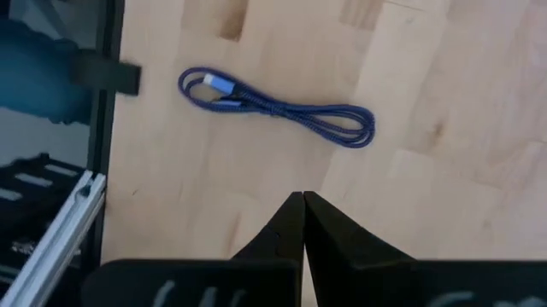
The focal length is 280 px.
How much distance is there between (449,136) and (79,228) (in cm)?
31.2

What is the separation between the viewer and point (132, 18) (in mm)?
209

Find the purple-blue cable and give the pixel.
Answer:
(278, 106)

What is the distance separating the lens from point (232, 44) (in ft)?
0.684

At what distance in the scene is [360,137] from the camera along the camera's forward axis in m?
0.217

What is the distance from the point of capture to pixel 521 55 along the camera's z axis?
19.6 cm

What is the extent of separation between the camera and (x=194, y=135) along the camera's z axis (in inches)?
9.07

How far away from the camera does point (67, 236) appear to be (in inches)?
8.76

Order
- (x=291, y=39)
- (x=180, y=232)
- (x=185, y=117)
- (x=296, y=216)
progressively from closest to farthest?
(x=296, y=216)
(x=291, y=39)
(x=185, y=117)
(x=180, y=232)

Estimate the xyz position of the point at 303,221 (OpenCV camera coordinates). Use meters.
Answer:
(0.008, 0.019, 0.078)

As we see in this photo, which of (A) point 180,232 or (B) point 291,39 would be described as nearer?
(B) point 291,39

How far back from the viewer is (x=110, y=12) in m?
0.209

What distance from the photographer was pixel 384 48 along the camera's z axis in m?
0.201

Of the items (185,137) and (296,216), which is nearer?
(296,216)

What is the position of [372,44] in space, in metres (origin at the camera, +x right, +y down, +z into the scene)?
(0.072, -0.080, 0.201)

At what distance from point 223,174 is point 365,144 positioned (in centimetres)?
11.9

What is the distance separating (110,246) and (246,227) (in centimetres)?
13.8

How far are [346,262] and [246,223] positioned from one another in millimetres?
199
